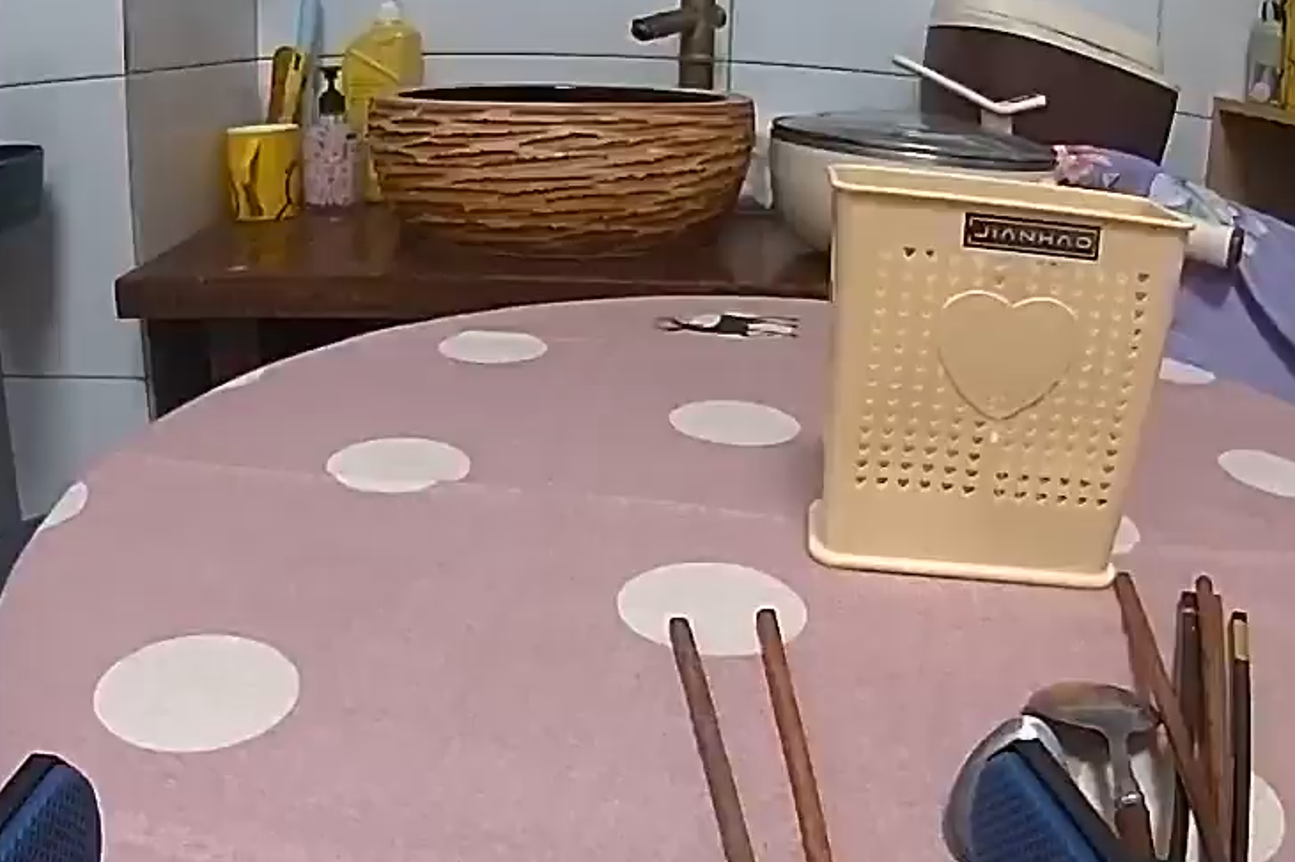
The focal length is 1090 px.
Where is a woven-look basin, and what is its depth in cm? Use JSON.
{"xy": [525, 167], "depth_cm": 91.9}
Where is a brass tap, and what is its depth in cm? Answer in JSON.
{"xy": [693, 16], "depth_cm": 117.5}
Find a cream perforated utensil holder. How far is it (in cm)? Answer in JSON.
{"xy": [998, 312], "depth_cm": 38.1}
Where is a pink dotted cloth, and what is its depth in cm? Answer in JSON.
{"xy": [328, 639], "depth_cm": 38.1}
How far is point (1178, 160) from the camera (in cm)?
128.9
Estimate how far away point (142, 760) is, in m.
0.311
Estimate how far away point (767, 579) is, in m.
0.426
